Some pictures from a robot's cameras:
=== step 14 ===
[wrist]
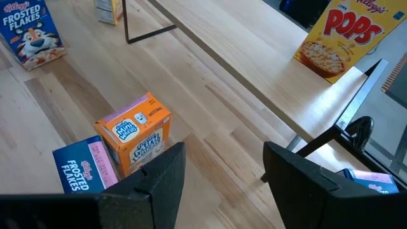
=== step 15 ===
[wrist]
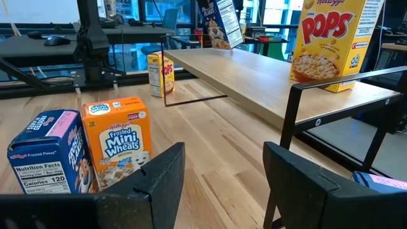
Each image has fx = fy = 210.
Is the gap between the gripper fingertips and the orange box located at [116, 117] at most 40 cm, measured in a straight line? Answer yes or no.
yes
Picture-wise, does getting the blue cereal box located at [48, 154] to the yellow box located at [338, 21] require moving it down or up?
up
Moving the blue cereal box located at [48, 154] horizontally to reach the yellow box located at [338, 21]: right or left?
right
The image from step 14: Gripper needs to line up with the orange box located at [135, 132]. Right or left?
left
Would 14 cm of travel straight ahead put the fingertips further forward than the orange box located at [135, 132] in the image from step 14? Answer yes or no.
yes
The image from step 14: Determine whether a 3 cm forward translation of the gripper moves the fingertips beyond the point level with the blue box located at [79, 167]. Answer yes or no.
no
